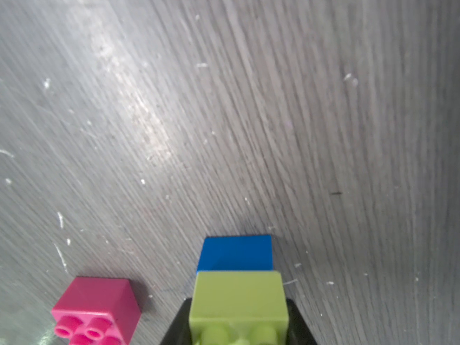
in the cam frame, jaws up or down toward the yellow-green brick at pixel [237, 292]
Up
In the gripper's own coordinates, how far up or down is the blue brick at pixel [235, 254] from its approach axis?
1.2 cm up
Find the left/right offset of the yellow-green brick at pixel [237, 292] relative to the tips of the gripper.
0.3 cm left
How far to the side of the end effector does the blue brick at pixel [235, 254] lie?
0.5 cm left
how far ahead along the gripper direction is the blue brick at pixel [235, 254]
1.6 cm
